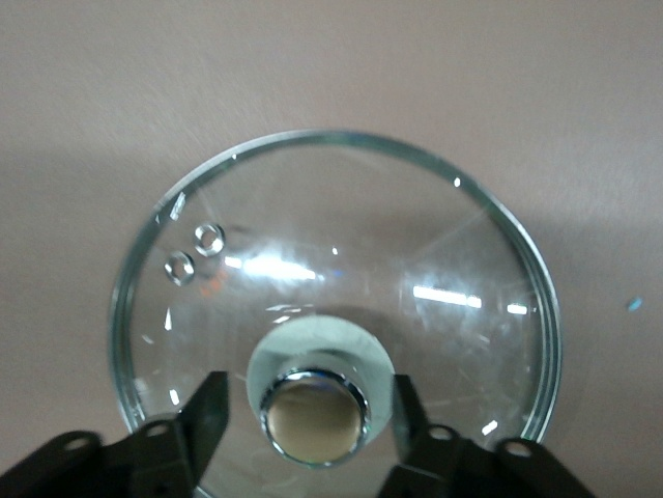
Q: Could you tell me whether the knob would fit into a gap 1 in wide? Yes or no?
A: no
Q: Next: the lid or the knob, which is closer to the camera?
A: the knob
